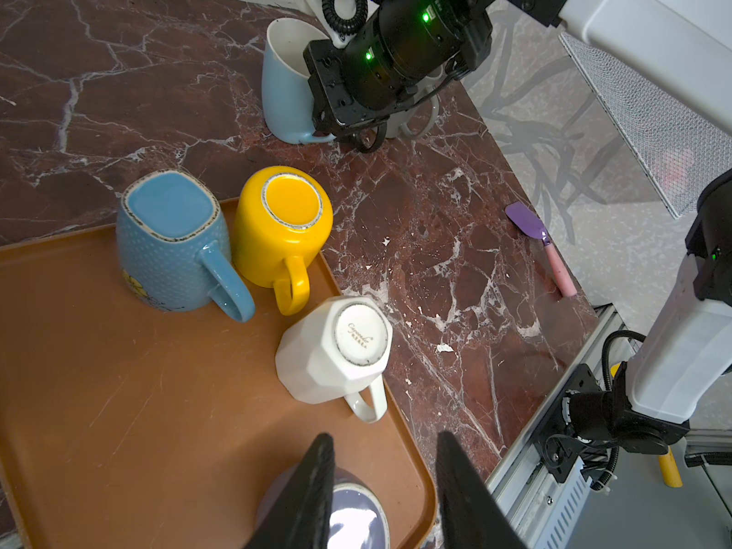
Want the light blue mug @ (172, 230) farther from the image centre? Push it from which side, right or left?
right
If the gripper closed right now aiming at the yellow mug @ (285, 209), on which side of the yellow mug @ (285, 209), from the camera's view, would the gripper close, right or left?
right
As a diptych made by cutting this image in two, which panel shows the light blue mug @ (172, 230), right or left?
left
